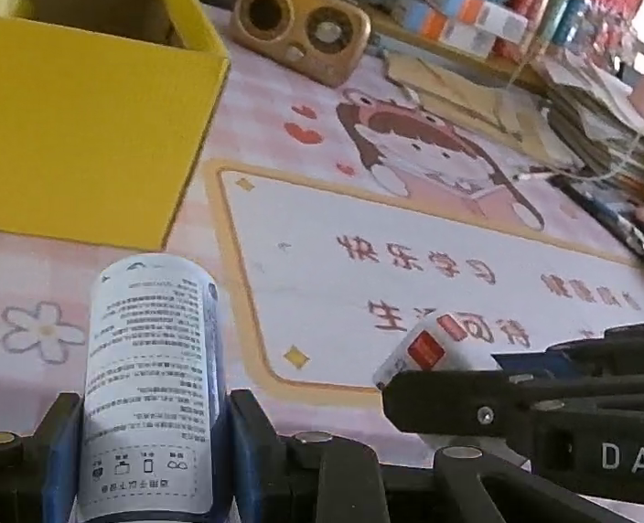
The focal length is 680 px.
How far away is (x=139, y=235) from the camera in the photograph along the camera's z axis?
1.140ft

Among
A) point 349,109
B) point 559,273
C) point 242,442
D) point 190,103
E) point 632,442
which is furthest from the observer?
point 349,109

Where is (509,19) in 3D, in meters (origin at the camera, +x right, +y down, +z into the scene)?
(0.275, -0.328, 0.893)

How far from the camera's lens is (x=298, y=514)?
9.8cm

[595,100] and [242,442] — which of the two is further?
[595,100]

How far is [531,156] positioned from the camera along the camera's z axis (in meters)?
0.779

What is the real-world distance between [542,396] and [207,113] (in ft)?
0.692

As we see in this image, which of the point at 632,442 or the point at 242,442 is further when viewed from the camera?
the point at 632,442

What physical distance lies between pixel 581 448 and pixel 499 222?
0.462 m

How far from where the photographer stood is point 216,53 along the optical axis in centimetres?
29.5

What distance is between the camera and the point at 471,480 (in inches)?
3.58

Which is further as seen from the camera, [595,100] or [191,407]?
[595,100]

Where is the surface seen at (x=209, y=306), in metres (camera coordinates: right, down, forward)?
(-0.025, 0.010, 0.154)

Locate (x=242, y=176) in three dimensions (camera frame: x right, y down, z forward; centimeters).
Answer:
(-5.3, -5.8, 46.3)

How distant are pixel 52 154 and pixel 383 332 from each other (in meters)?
0.209

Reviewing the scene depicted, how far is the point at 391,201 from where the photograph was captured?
0.530 meters

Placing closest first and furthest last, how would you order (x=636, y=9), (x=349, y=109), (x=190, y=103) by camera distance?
(x=190, y=103), (x=349, y=109), (x=636, y=9)

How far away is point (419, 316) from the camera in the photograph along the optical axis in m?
0.424

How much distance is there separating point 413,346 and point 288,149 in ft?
1.116

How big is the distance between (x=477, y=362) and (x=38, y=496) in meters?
0.143

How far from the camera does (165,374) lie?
131 mm

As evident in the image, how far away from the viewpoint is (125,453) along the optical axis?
0.384 ft

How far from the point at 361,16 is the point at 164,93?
15.41 inches
